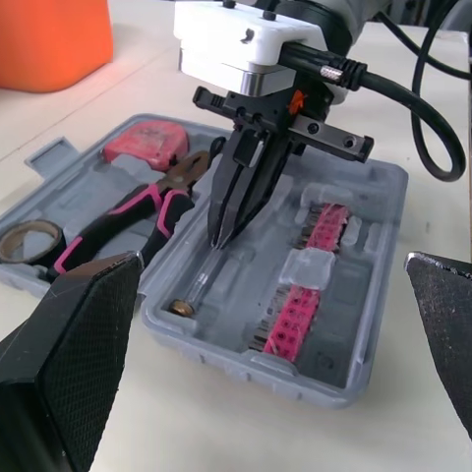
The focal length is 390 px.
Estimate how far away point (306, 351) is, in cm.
19.9
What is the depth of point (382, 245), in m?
0.241
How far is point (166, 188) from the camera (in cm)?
28.8
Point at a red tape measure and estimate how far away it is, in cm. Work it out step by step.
Position in the image: (146, 143)
Edge pixels: (116, 138), (188, 150)
Apparent span = sqrt((188 - 116)^2 + (150 - 138)^2) = 73 px
Physical span ≈ 6.3 cm
Distance from the camera = focal length * physical span / apparent span = 390 * 6.3 / 73 = 33.7 cm
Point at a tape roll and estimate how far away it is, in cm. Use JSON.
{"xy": [28, 242], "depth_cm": 25.7}
